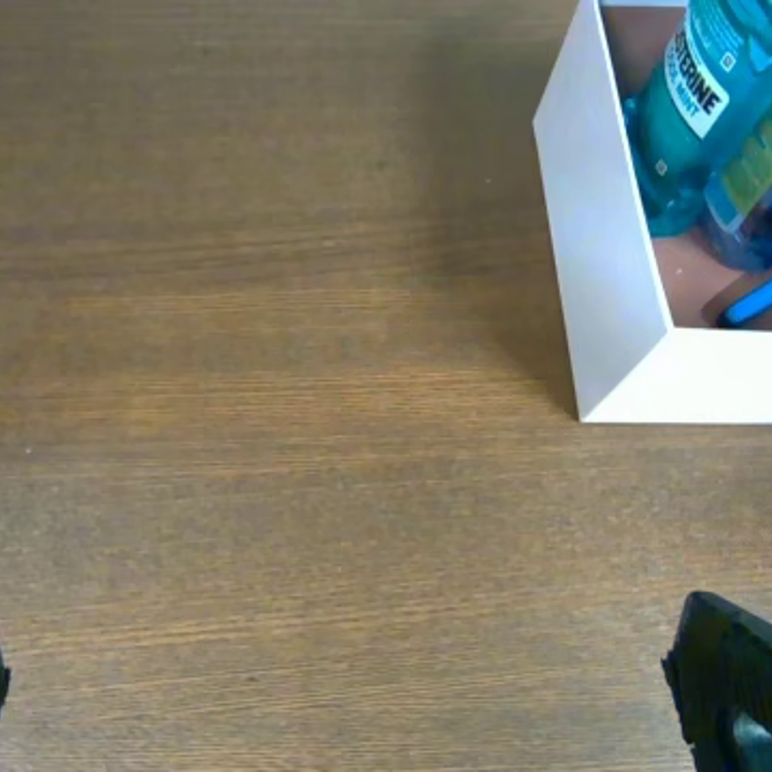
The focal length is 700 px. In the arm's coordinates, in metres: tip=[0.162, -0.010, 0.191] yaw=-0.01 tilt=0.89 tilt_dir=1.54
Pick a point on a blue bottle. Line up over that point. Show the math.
Blue bottle: at (749, 43)
Where the gripper would land: (322, 681)
Gap right in the picture ≈ 0.161 m
Gap up in the picture ≈ 0.226 m
Picture right, in the arm's axes = (cos(yaw), sin(yaw)) = (cos(-0.01), sin(-0.01)) = (1.000, -0.010)
Picture up, in the arm's axes = (-sin(yaw), cos(yaw)) = (0.010, 1.000)
Move = gap right × picture right + gap up × picture up = 0.161 × (1.000, -0.010) + 0.226 × (0.010, 1.000) = (0.163, 0.224) m
Target = tip + move = (0.162, -0.010) + (0.163, 0.224) = (0.325, 0.214) m
Length of the move = √(0.163² + 0.224²) = 0.277 m
Lined up before the move (within 0.02 m)? 0.277 ≥ 0.02, so no
